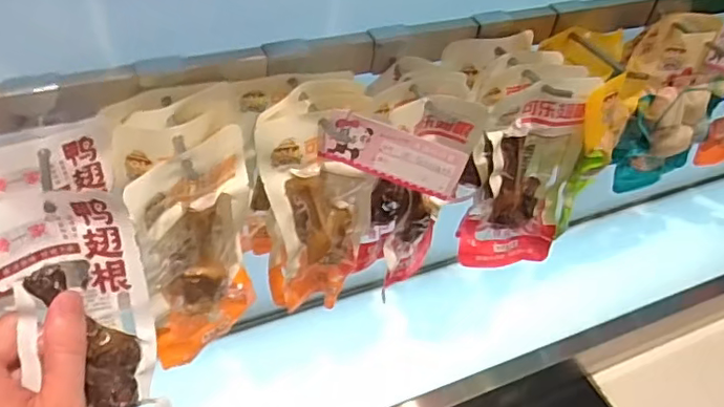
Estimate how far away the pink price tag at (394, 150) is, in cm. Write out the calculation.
Edges: (320, 126), (460, 176)
Actual span ≈ 10.6 cm
Span in pixels = √((460 - 320)² + (176 - 126)²) = 149 px
Focal length ≈ 600 px
Distance from the camera = focal length × actual span / span in pixels = 600 × 10.6 / 149 = 42.7 cm
